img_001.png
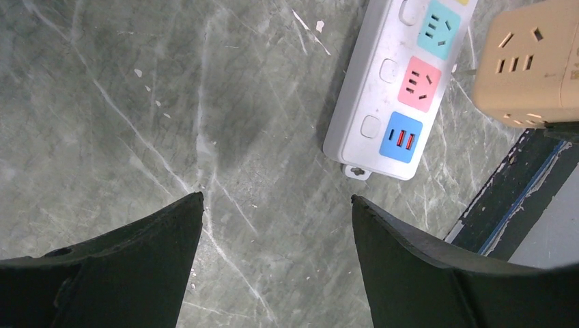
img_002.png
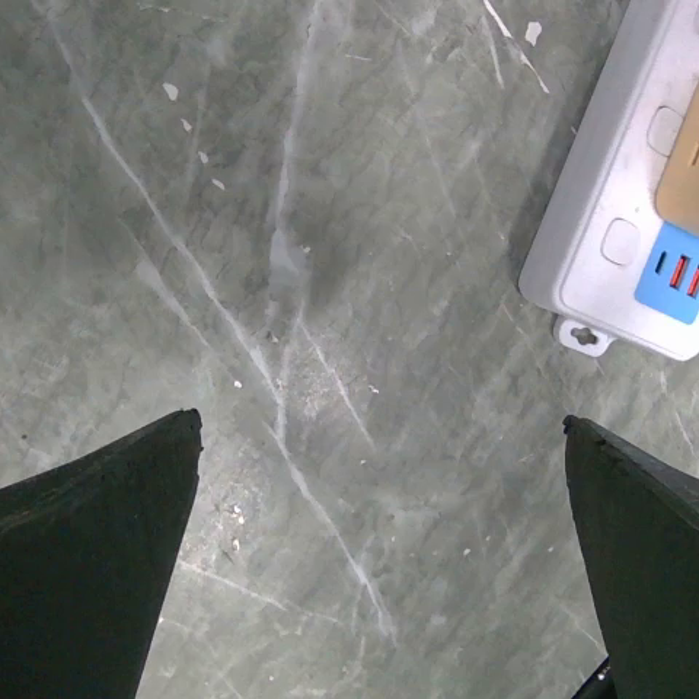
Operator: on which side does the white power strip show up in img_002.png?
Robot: Right.
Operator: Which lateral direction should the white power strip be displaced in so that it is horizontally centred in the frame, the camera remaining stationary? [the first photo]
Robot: Left.
